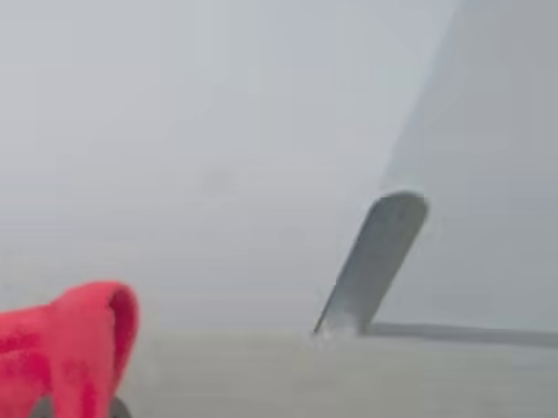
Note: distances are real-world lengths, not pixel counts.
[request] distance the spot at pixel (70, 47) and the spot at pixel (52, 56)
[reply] Approx. 0.4 in.
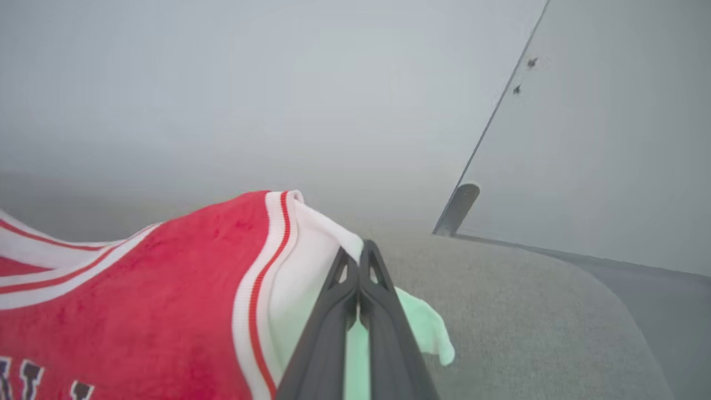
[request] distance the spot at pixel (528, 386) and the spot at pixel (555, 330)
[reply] Approx. 2.8 in.
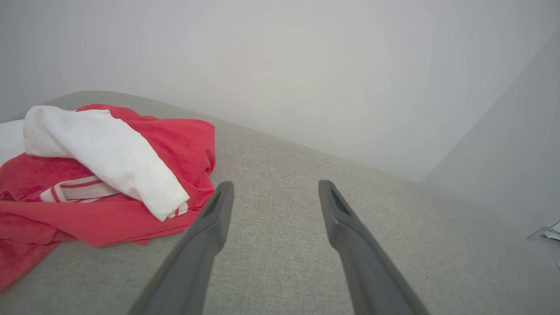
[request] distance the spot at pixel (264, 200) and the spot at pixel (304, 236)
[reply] Approx. 2.5 in.
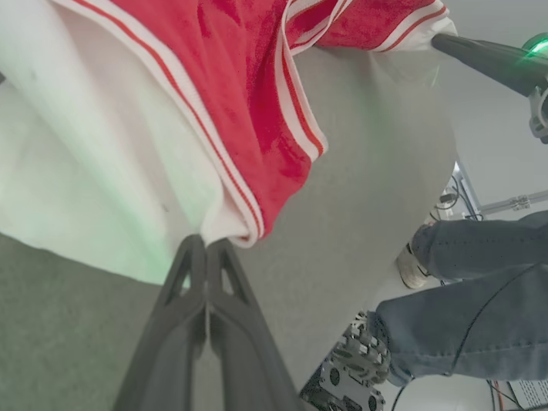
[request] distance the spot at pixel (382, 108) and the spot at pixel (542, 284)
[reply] Approx. 19.8 in.
